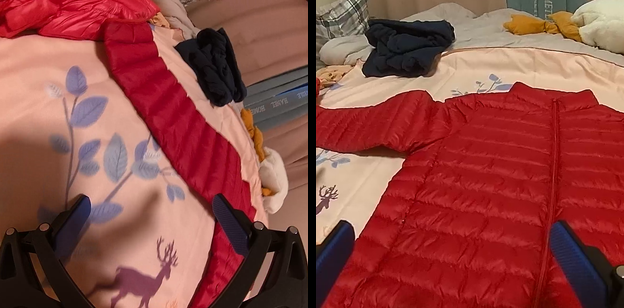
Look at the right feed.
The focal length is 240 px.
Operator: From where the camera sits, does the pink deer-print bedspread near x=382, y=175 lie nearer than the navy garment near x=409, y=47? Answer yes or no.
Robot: Yes
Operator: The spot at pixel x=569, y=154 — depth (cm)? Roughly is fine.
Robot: Around 33 centimetres.
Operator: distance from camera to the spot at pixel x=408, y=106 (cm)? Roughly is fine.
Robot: It's roughly 42 centimetres from the lens.
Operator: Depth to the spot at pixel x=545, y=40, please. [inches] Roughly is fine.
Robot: 27 inches, roughly.
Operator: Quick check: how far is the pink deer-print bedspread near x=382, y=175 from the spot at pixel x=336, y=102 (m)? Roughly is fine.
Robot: Roughly 0.39 metres in a straight line.
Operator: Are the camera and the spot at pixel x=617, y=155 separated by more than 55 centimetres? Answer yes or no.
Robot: No
